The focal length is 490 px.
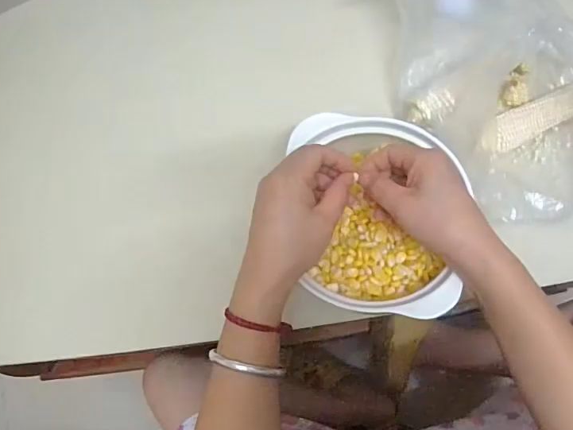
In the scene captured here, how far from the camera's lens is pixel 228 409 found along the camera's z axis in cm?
34.3

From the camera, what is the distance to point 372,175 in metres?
0.389

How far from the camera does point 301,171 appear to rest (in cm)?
36.5

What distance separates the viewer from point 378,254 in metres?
0.427

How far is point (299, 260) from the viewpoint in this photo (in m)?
0.366

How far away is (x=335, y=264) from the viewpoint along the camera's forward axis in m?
0.431

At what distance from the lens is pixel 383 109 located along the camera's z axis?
0.560 m

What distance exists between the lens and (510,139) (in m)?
0.477
